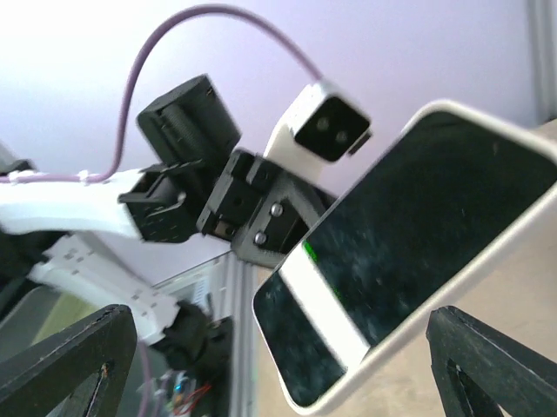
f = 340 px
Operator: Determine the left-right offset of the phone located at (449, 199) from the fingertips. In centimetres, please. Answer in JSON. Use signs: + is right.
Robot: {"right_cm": 6.8}
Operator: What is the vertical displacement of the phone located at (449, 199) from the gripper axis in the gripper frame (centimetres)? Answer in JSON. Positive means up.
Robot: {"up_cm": 1.4}
